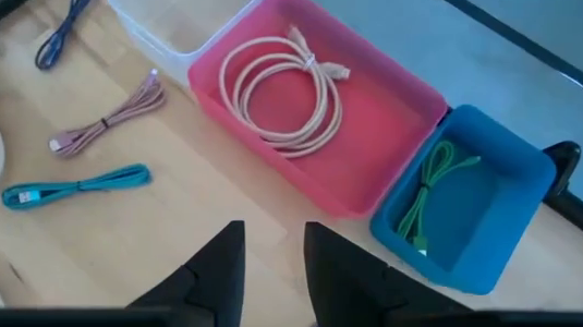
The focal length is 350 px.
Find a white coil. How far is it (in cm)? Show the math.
Location: (281, 80)
Endpoints: (235, 49), (337, 129)
Span in pixels = sqrt((337 - 235)^2 + (129 - 49)^2) = 130 px
Real span ≈ 16.7 cm
Distance = focal length * real span / span in pixels = 350 * 16.7 / 130 = 45.0 cm
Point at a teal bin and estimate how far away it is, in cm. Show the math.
Location: (529, 160)
Endpoints: (419, 271), (511, 132)
Span in pixels = sqrt((511 - 419)^2 + (271 - 132)^2) = 167 px
Real span ≈ 19.2 cm
Distance = focal length * real span / span in pixels = 350 * 19.2 / 167 = 40.2 cm
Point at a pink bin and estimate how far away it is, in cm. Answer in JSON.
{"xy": [410, 96], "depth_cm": 44.0}
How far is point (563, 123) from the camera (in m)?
1.468
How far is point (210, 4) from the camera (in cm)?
51.0
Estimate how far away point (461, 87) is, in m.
1.485
